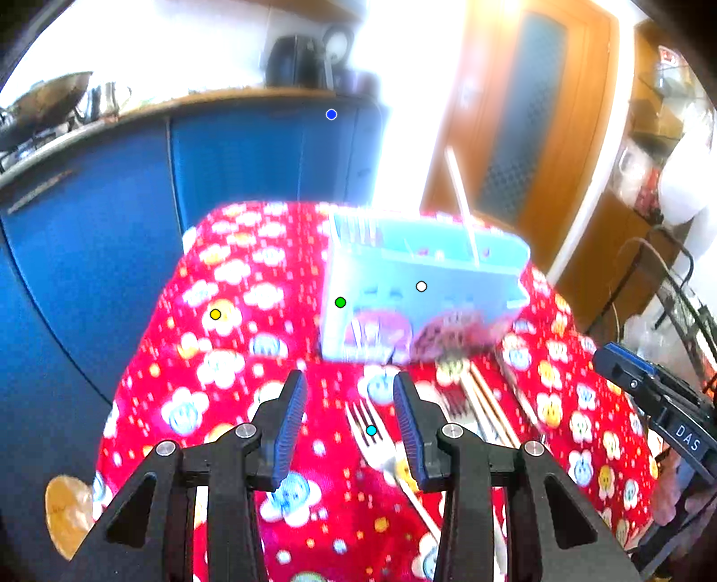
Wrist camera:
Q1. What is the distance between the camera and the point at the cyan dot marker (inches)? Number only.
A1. 7.4

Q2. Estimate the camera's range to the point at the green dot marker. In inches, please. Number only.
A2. 7.7

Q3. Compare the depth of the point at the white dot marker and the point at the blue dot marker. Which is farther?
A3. point at the blue dot marker

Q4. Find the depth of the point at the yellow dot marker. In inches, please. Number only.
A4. 9.9

